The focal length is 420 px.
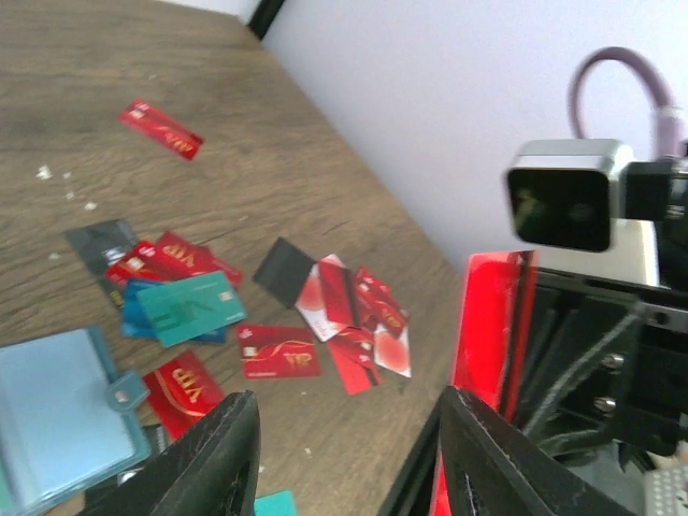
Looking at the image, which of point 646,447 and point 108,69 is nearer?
point 646,447

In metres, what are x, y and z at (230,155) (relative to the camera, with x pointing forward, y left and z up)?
(0.534, 0.150, 0.135)

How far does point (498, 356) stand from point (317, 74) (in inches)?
31.03

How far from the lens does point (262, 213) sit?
509 mm

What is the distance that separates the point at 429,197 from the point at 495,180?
0.12 metres

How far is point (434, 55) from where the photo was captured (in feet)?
2.27

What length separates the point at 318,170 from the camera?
2.119 ft

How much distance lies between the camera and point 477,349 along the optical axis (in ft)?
0.40

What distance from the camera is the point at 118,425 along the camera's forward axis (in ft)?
0.91

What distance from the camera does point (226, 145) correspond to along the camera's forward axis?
1.769 ft

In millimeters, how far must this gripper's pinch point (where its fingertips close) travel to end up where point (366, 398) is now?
365

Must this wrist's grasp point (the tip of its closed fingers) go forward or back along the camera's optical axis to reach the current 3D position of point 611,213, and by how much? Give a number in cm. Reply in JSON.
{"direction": "forward", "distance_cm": 6.8}

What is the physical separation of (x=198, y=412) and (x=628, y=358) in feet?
0.95

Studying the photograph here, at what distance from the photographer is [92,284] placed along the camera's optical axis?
332mm

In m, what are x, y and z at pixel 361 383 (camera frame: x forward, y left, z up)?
(0.450, -0.014, -0.130)

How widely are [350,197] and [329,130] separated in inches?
6.34

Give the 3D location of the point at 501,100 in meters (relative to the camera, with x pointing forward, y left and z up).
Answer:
(0.666, -0.244, 0.257)

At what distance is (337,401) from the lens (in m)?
0.41

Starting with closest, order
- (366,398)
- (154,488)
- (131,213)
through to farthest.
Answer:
(154,488), (131,213), (366,398)

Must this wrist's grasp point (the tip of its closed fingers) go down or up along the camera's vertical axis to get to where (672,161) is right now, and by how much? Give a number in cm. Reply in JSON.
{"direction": "up", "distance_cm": 7.2}

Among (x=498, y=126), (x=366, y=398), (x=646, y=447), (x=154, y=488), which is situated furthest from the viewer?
(x=498, y=126)

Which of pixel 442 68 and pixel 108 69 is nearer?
pixel 108 69

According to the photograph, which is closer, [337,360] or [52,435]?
[52,435]

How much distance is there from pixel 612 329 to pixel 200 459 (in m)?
0.16

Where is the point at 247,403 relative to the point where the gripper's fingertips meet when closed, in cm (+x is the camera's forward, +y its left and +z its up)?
(-1.1, 2.1, 0.6)

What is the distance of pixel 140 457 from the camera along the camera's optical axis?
0.28 metres
